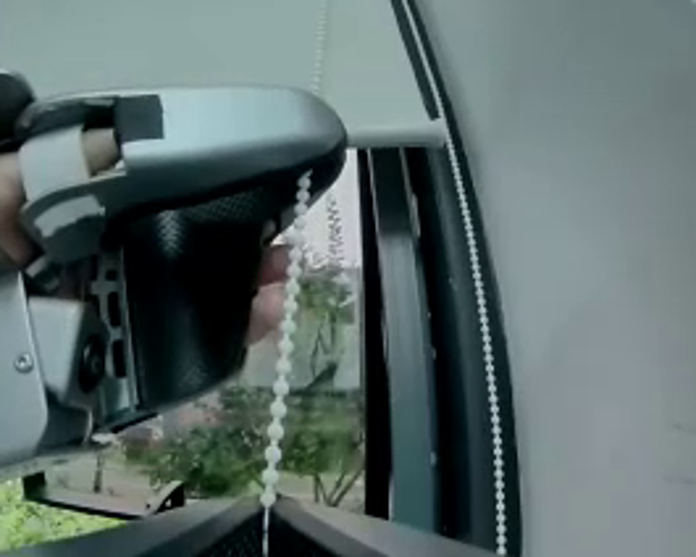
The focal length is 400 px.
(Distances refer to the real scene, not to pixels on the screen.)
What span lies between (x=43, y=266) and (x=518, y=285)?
26.7 centimetres

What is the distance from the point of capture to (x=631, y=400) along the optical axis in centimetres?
14.8

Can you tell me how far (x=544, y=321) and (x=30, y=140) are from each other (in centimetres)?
26.0

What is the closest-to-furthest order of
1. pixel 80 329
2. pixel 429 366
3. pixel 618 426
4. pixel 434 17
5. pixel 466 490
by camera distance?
pixel 80 329 → pixel 618 426 → pixel 466 490 → pixel 429 366 → pixel 434 17

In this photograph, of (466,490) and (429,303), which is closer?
(466,490)

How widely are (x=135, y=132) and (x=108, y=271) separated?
0.186ft

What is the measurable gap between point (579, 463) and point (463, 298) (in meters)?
0.144

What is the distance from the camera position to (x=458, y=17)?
329mm

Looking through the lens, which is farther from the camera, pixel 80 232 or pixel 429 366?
pixel 429 366

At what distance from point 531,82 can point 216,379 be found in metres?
0.236

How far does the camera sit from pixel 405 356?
12.55 inches

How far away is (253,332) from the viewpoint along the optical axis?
136 millimetres

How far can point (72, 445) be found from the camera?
0.296ft

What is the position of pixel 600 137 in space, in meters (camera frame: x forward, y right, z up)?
(0.165, 0.113, 0.063)

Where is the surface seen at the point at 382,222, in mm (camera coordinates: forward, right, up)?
(368, 32, 52)

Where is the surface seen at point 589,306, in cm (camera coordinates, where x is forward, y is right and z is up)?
(18.3, 11.7, -1.2)

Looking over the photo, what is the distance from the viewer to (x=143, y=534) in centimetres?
6.8

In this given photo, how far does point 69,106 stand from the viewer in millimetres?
95

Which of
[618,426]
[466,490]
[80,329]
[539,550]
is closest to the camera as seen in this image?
[80,329]

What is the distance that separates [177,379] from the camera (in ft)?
0.413

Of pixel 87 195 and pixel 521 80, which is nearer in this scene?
pixel 87 195

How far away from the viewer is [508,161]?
273 millimetres

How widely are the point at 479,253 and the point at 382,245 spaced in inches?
3.36
